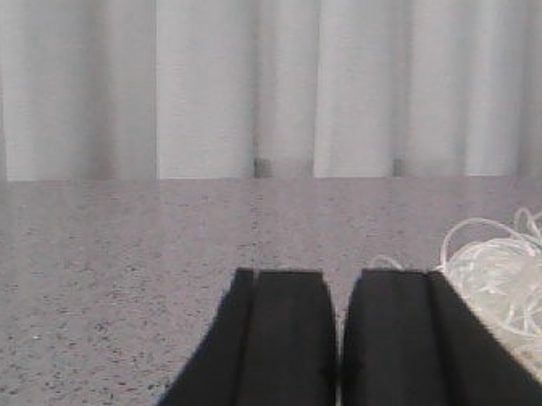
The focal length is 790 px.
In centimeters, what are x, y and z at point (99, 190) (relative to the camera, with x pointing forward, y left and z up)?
(69.3, 14.6, 1.1)

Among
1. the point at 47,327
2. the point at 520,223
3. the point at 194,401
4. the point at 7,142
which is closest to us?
the point at 194,401

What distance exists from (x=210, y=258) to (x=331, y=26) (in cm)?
26.9

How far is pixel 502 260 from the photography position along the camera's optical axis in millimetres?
354

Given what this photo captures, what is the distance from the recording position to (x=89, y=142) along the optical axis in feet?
2.46

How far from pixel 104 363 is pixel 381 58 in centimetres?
41.9

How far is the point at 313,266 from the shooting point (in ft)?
1.66

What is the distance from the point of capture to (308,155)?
74.3 cm

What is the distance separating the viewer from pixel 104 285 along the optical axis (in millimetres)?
488

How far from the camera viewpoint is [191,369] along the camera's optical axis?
9.1 centimetres

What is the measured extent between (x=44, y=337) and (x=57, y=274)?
0.09 metres

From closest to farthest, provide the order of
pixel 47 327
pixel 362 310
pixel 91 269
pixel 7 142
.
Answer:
pixel 362 310 < pixel 47 327 < pixel 91 269 < pixel 7 142

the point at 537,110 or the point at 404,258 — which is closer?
the point at 404,258

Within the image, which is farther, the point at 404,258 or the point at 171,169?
the point at 171,169

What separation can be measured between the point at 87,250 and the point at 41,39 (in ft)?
0.81

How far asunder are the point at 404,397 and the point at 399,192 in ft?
1.94

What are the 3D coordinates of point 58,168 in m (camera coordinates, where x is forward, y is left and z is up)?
(0.740, 0.191, 0.032)

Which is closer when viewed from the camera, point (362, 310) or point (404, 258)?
point (362, 310)

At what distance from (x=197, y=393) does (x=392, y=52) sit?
2.171 feet

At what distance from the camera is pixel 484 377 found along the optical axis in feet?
0.28

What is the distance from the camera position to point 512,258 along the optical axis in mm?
353

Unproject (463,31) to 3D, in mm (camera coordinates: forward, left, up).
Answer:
(705, -176, 157)

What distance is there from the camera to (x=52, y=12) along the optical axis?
0.70 metres
